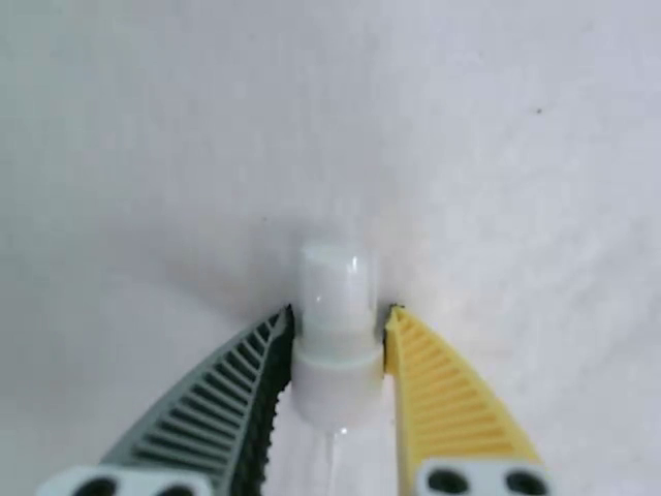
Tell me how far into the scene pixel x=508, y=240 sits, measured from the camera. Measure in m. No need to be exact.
approximately 0.13 m
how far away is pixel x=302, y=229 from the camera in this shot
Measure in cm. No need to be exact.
approximately 13 cm
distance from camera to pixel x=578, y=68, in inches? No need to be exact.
approximately 5 in
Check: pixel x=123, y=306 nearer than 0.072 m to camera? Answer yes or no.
no
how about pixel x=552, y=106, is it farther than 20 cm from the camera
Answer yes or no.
no
